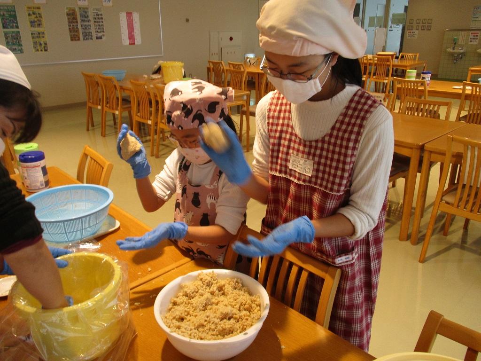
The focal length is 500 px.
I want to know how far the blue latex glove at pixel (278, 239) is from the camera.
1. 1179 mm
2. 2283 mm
1

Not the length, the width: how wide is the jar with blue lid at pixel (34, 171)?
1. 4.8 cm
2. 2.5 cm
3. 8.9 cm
3

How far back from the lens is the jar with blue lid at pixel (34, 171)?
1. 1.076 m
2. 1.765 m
2

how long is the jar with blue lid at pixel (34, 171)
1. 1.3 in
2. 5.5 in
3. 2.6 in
2

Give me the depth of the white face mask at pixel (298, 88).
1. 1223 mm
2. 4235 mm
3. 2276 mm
1

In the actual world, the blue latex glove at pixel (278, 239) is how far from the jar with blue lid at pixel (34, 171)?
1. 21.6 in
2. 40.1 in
2

